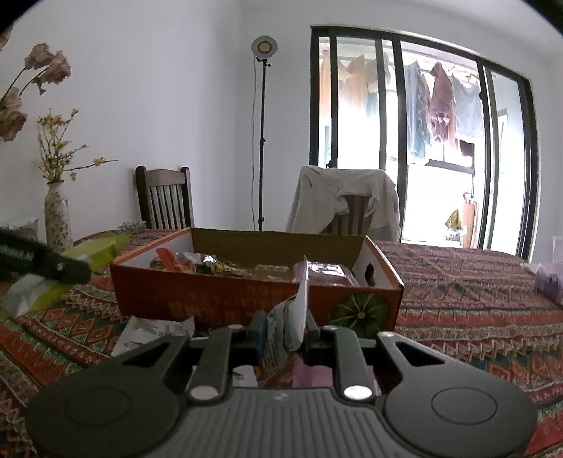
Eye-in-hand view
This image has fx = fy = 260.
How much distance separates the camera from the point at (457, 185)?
Depth: 3.15 m.

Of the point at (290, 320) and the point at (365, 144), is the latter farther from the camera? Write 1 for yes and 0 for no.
1

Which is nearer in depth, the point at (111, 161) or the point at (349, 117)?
The nearer one is the point at (111, 161).

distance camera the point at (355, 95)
About 2.12 m from the camera.

